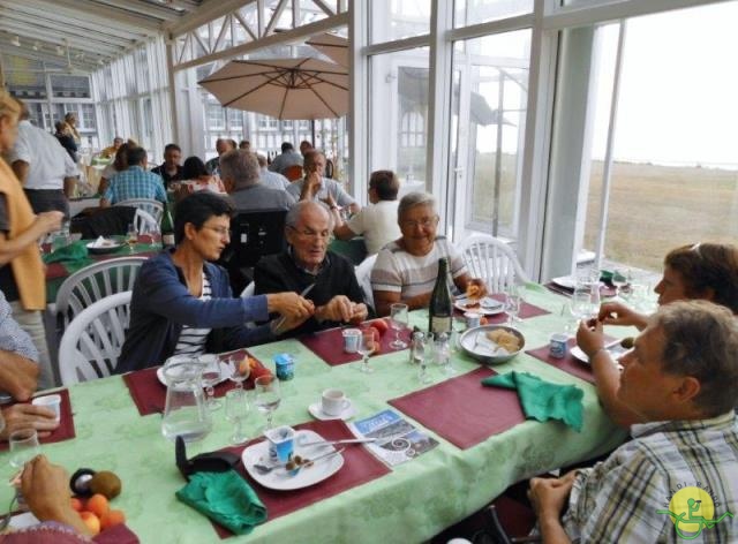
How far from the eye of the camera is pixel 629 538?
3.32 feet

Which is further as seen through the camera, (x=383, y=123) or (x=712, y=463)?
(x=383, y=123)

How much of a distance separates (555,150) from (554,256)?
0.68 meters

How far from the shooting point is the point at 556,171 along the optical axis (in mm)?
3309

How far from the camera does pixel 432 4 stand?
3.74 m

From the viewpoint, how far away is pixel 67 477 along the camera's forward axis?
1.06 m

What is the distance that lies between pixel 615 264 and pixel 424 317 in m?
1.70

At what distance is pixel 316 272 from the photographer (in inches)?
88.9

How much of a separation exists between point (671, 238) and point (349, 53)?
119 inches

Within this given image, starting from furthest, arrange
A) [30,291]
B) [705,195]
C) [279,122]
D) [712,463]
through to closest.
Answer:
[279,122] > [705,195] > [30,291] > [712,463]

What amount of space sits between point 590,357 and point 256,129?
27.1 ft

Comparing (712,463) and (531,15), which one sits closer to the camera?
(712,463)

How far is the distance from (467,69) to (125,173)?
10.4ft

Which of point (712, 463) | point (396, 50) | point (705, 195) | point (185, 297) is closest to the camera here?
point (712, 463)

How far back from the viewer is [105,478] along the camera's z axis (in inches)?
42.7

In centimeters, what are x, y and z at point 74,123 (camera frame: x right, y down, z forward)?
(-706, -355, 1273)

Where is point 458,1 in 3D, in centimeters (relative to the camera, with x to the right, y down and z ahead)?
(63, -191, 375)

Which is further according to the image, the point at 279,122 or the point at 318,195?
the point at 279,122

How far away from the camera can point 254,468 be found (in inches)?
45.8

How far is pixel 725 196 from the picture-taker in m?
2.70

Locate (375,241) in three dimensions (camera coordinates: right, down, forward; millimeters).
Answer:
(42, -202, 3506)

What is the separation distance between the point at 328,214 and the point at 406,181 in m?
2.51

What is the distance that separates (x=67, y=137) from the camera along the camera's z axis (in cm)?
1028
